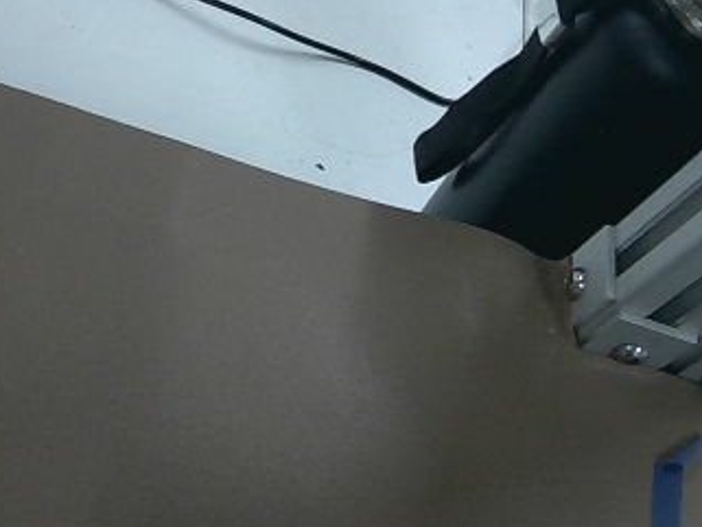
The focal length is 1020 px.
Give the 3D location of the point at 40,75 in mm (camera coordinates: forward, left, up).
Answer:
(424, 131, 79)

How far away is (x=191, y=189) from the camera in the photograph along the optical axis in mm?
296

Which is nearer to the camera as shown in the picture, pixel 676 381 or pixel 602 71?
pixel 602 71

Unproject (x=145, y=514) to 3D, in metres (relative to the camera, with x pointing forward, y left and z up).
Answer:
(0.249, 0.049, -0.060)

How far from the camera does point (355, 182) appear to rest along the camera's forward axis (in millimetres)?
460

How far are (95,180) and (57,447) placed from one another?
0.077 m

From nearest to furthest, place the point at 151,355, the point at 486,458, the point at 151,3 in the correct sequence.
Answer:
the point at 151,355, the point at 486,458, the point at 151,3

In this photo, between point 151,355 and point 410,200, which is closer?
point 151,355

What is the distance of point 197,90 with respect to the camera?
45.1 centimetres

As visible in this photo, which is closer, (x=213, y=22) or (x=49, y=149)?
(x=49, y=149)

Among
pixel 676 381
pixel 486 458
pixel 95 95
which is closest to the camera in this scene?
pixel 486 458

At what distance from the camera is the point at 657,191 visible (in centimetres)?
29.4

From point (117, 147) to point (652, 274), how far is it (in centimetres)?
15.8

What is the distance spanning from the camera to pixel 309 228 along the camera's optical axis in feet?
1.000

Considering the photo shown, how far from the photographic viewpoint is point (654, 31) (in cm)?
28.4

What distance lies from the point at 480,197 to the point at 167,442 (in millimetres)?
147

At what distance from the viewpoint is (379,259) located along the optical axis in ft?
1.014

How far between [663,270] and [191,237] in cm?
13.3

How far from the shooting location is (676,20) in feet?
0.925

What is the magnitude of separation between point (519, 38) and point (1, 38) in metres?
0.272

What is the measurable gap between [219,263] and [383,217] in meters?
0.056

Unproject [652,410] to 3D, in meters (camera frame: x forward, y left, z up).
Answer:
(0.319, -0.093, -0.045)

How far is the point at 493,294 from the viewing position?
12.52 inches
